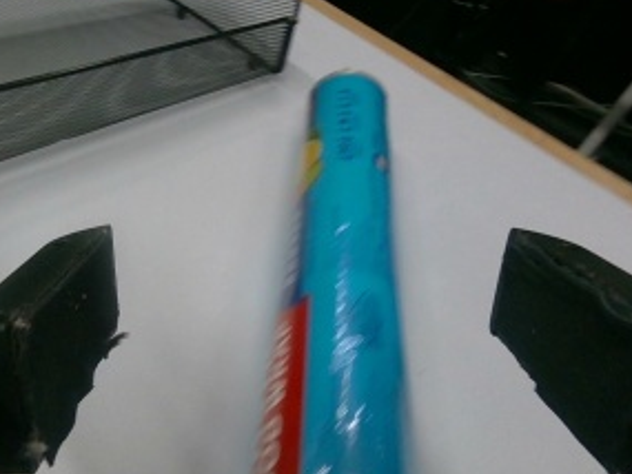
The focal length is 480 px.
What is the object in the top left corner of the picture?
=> It is a black wire mesh tray or basket.
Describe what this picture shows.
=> A shiny blue tube-shaped package with red and yellow parts lies on a white table between two dark gripper fingers, with a black mesh container behind it.
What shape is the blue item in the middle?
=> A long cylinder
Please tell me the depth of the point at [375, 313] as seen from the camera. Use a full sentence.
=> Measured from the camera, the point at [375, 313] is 21 cm away.
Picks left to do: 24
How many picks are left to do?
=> 24 picks
